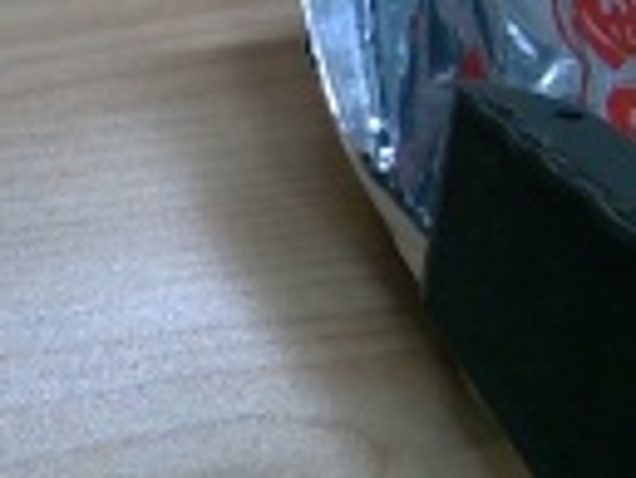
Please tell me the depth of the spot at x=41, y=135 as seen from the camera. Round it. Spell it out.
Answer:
Six inches
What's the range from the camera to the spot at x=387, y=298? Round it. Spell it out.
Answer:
Six inches
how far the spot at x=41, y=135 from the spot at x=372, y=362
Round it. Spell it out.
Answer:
Two inches
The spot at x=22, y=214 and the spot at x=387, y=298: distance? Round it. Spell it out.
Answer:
Two inches
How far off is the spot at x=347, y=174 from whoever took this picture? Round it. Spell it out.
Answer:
Six inches
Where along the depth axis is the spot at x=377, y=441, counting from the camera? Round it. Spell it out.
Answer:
Six inches
